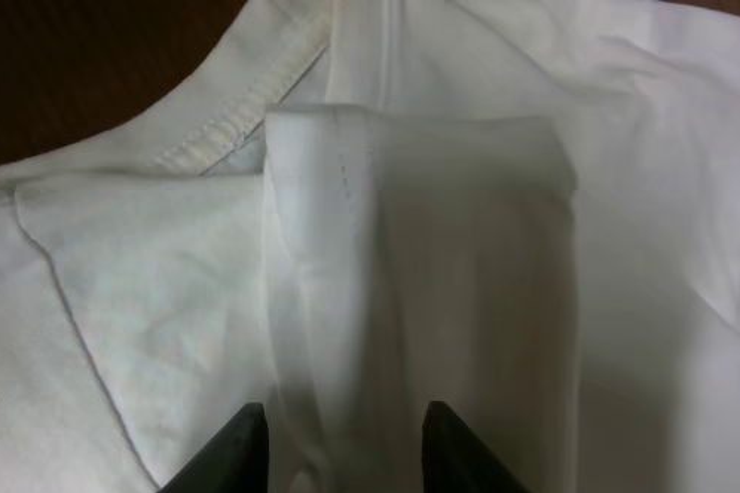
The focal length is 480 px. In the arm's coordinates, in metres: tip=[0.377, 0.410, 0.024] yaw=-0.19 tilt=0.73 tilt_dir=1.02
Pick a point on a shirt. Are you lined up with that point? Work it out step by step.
Shirt: pixel (706, 177)
Where the gripper would land if it went straight down: (334, 438)
Error right in the picture ≈ 0.126 m
Error up in the picture ≈ 0.078 m
Picture right, in the arm's axes = (cos(yaw), sin(yaw)) = (cos(-0.19), sin(-0.19)) = (0.982, -0.189)
Picture up, in the arm's axes = (-sin(yaw), cos(yaw)) = (0.189, 0.982)
Move = error right · picture right + error up · picture up = 0.126 · (0.982, -0.189) + 0.078 · (0.189, 0.982) = (0.138, 0.053) m
New position = tip + move = (0.377, 0.410) + (0.138, 0.053) = (0.515, 0.463) m
Length of the move = √(0.138² + 0.053²) = 0.148 m
Lined up (within 0.02 m)? 0.148 ≥ 0.02, so no
